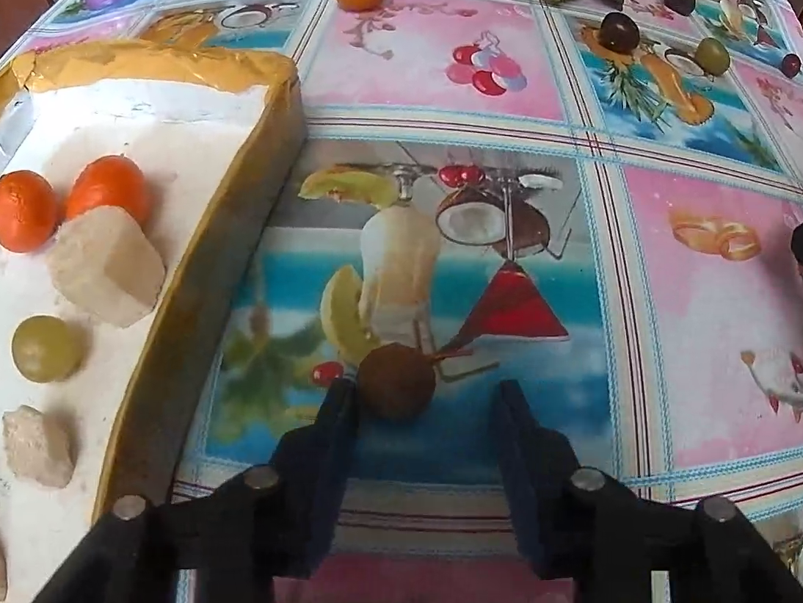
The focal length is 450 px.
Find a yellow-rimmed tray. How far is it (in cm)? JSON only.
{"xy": [151, 63], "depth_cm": 15.4}
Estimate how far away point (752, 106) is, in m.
0.228
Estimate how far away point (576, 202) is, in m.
0.168
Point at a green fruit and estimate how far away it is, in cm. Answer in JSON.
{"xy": [46, 347], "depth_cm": 10.7}
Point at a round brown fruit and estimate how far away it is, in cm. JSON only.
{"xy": [397, 384], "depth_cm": 11.3}
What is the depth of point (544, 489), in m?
0.076
